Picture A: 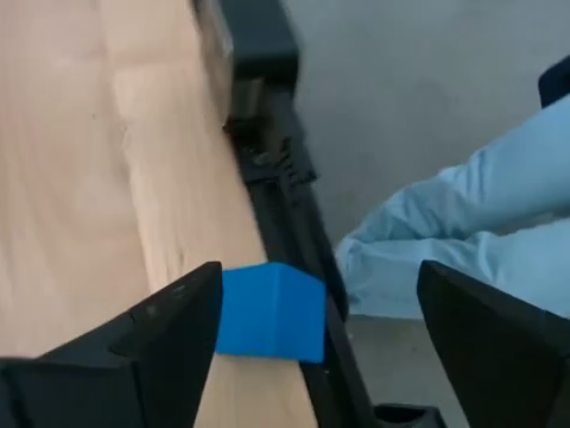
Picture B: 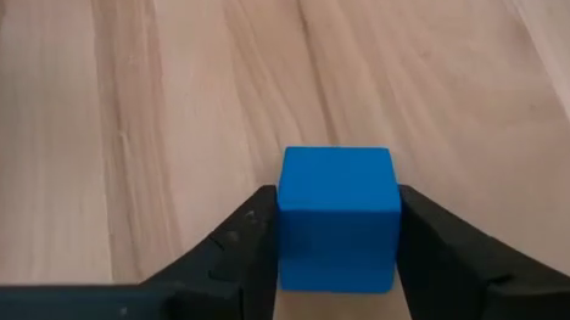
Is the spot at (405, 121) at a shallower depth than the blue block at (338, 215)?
No.

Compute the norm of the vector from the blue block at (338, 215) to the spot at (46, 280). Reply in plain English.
distance from the blue block at (338, 215) to the spot at (46, 280) is roughly 9 centimetres

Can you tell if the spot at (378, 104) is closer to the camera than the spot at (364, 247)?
No.

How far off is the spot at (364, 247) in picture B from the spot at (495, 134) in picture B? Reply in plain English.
As the crow flies, the spot at (495, 134) in picture B to the spot at (364, 247) in picture B is 5 centimetres.

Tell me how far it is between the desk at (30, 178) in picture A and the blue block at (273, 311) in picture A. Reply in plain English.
The distance of the desk at (30, 178) in picture A from the blue block at (273, 311) in picture A is about 11 centimetres.

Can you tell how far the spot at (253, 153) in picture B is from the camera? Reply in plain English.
The spot at (253, 153) in picture B appears at a camera distance of 12 centimetres.

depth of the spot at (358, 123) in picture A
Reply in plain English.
The z-distance from the camera to the spot at (358, 123) in picture A is 108 centimetres.

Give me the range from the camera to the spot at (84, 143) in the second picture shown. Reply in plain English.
The depth of the spot at (84, 143) in the second picture shown is 13 centimetres.

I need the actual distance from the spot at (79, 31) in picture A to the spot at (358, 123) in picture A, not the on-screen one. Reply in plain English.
The 3D distance between the spot at (79, 31) in picture A and the spot at (358, 123) in picture A comes to 96 centimetres.

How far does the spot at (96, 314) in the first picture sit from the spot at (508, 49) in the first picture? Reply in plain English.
Measured point to point, the spot at (508, 49) in the first picture and the spot at (96, 314) in the first picture are 153 centimetres apart.

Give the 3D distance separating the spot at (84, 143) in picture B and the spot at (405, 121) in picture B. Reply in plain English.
The real-world distance between the spot at (84, 143) in picture B and the spot at (405, 121) in picture B is approximately 10 centimetres.

